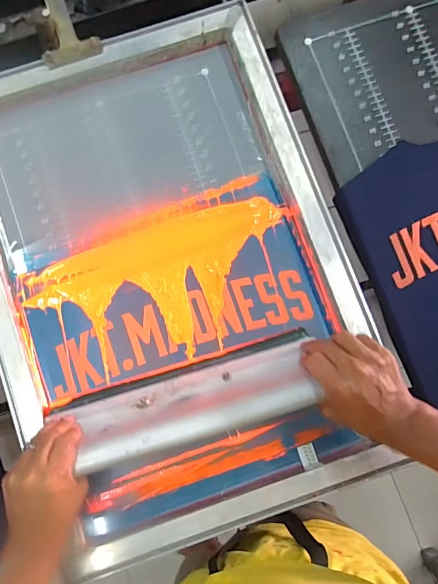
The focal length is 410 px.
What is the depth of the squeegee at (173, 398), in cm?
46.6
